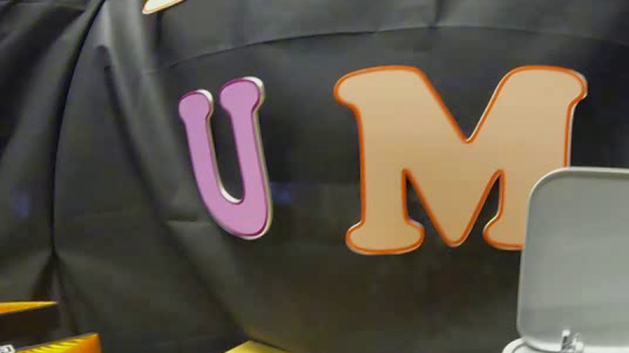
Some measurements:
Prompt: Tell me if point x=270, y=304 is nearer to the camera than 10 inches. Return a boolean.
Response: False

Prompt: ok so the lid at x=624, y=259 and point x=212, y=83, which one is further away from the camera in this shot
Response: Point x=212, y=83.

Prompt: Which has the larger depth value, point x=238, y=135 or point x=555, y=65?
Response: Point x=238, y=135.

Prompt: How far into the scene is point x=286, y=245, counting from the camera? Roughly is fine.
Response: 25 inches.

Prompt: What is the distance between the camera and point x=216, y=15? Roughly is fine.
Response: 27 inches.

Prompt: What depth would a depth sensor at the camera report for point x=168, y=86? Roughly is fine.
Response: 27 inches.

